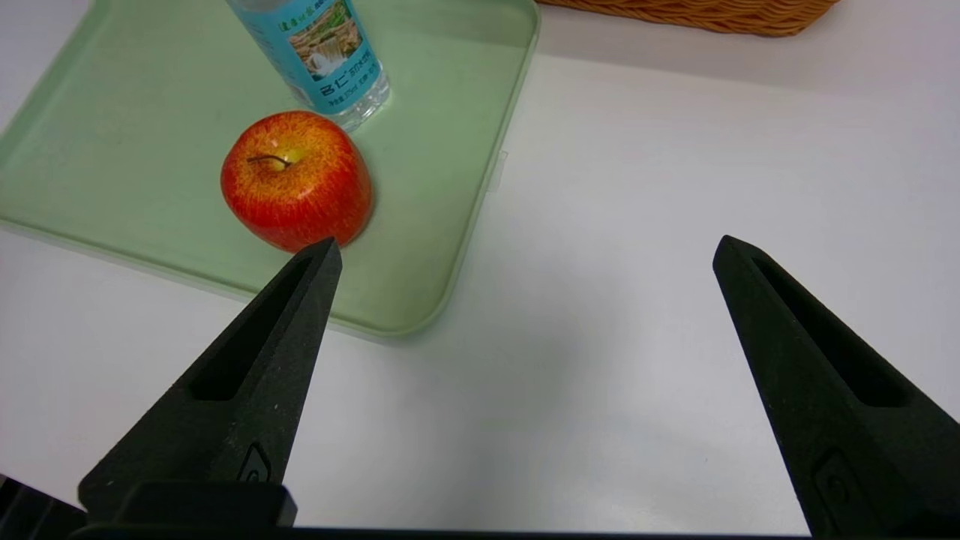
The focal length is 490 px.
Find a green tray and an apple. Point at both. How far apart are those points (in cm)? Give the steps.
Green tray: at (151, 92), depth ≈ 38.0 cm
Apple: at (295, 177), depth ≈ 25.2 cm
Difference across the image ≈ 18.8 cm
Depth difference = 38.0 - 25.2 = 12.8 cm
Total distance = sqrt(difference across the image^2 + depth difference^2) = sqrt(18.8^2 + 12.8^2) = 22.7 cm
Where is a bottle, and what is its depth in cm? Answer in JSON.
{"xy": [308, 34], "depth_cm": 26.5}
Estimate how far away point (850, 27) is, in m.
0.320
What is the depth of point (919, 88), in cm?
29.9
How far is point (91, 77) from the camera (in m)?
0.395
